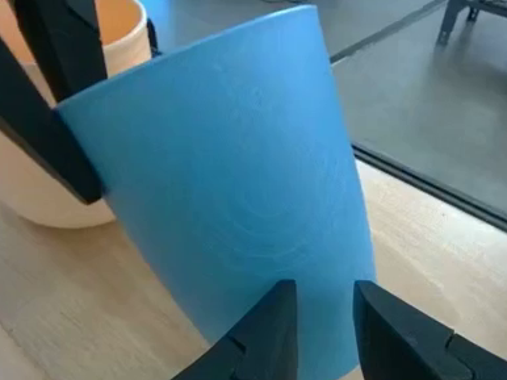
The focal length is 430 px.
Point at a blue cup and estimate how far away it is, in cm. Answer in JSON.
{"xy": [210, 133], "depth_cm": 9.2}
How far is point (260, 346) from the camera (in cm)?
7.0
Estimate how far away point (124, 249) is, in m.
0.205
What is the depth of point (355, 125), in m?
2.069
